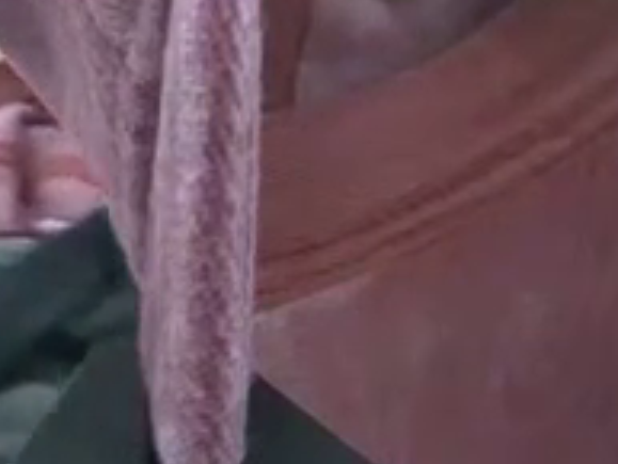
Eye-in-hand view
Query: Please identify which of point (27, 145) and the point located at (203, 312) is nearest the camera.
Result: the point located at (203, 312)
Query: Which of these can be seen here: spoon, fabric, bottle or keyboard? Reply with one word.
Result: Fabric
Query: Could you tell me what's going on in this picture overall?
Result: This is a blurry close-up of several soft, cloth-like items. A fuzzy mauve strip hangs down left of centre, in front of a large brownish-pink piece with a raised seam. Dark green material shows near the bottom, and something pink sits at the left edge.
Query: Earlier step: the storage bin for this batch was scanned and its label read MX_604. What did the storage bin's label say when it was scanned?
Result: MX_604
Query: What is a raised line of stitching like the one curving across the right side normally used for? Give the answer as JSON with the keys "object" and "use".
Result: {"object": "seam", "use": "joining or reinforcing pieces of material"}
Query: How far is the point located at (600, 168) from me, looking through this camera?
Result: 151mm
